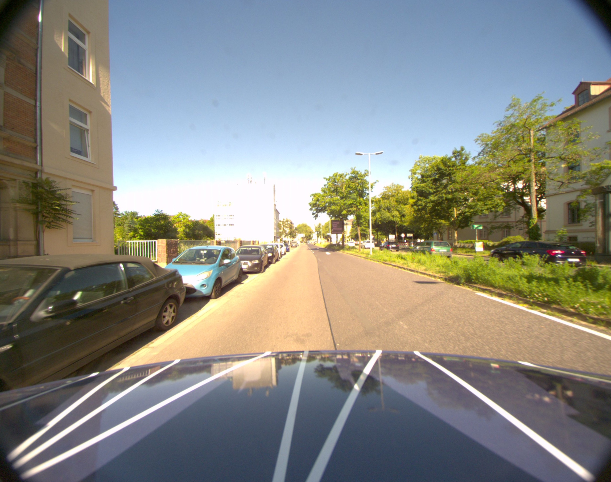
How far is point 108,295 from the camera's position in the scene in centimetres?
291

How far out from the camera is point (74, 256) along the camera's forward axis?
9.27 meters

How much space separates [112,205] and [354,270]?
13024mm

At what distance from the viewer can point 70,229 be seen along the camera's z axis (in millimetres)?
9093

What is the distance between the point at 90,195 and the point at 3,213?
299 centimetres

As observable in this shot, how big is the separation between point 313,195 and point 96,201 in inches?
1087

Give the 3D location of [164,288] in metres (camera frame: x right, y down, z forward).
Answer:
(-2.64, 0.84, 3.99)

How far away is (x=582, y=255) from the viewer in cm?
1017

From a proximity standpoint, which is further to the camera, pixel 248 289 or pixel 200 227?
pixel 200 227

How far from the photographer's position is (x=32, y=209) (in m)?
7.88

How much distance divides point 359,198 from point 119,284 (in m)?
22.5

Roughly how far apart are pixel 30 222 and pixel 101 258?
2964 mm

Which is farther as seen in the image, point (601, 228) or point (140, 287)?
point (601, 228)

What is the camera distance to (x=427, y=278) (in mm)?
8302

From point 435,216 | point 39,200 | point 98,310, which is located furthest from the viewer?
point 435,216

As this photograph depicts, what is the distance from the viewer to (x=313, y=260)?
1843 cm

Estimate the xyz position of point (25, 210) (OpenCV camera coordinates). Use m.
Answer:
(-10.08, -1.16, 7.68)

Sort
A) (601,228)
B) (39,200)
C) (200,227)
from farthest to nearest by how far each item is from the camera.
(200,227) → (601,228) → (39,200)

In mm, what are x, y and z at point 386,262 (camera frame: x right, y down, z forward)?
(4858, 1159, 12988)

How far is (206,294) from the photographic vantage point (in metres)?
5.71

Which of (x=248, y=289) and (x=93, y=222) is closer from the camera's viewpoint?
(x=248, y=289)

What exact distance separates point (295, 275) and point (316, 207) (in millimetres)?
22950

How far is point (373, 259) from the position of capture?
15.6 metres
